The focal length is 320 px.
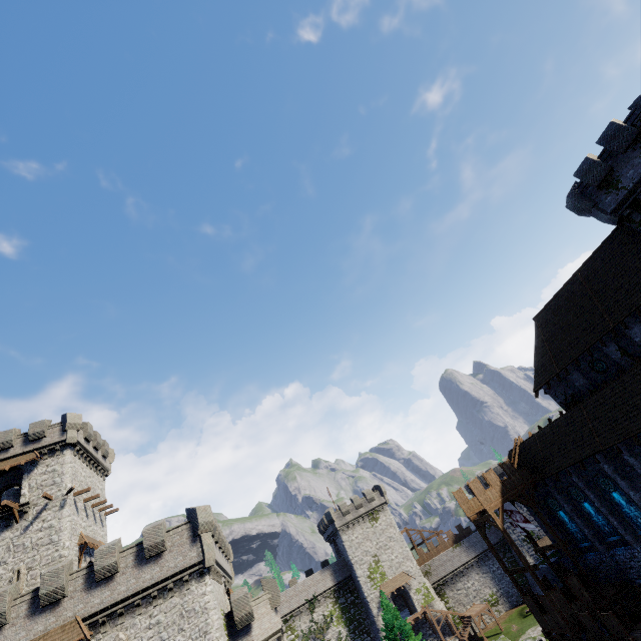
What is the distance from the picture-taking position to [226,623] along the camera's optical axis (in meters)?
24.2

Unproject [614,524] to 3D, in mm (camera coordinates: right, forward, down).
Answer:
(21898, 23875, 15183)

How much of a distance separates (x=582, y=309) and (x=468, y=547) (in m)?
47.6

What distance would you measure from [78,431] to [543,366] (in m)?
46.5

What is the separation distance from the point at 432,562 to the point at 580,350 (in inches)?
1831

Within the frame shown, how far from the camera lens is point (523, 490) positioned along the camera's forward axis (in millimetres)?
27516

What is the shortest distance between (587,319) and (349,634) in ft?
176

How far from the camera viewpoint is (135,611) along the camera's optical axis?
2097cm

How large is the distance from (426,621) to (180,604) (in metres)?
43.4

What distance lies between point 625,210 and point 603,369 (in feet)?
39.4

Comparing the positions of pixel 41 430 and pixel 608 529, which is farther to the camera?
pixel 41 430

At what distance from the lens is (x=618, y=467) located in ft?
75.9

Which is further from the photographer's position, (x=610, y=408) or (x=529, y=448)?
(x=529, y=448)

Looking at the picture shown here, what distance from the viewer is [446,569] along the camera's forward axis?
52406 millimetres

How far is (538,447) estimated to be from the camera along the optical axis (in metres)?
29.6

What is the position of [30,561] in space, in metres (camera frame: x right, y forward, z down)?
(-23.51, 25.98, 19.53)

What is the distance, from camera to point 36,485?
29.5 metres

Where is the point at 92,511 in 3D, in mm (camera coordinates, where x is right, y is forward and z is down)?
(-23705, 33344, 19850)

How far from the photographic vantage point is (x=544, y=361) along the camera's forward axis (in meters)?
29.8

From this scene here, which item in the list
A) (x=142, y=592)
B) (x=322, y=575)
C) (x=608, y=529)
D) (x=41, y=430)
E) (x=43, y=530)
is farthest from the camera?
(x=322, y=575)

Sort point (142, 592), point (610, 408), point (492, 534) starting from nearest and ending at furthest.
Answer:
point (142, 592)
point (610, 408)
point (492, 534)

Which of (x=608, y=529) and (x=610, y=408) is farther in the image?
(x=608, y=529)

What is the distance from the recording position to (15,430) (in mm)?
31734
